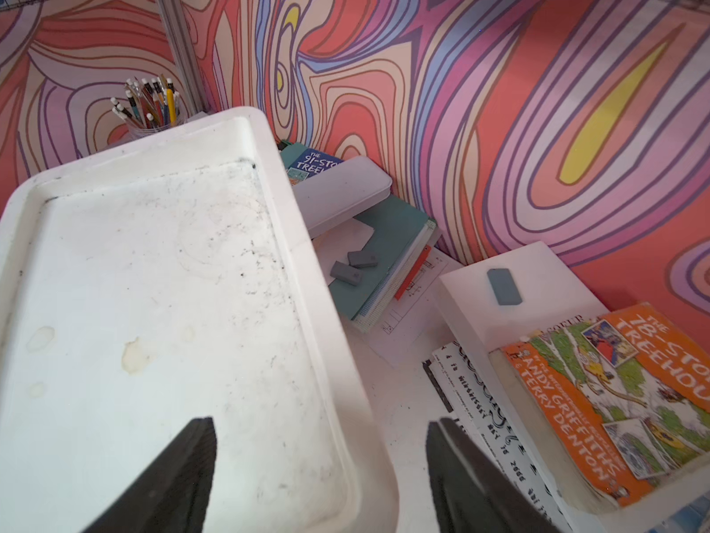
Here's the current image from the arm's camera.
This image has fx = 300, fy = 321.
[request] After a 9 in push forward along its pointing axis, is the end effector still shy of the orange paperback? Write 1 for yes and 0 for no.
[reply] 0
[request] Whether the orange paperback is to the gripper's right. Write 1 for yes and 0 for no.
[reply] 1
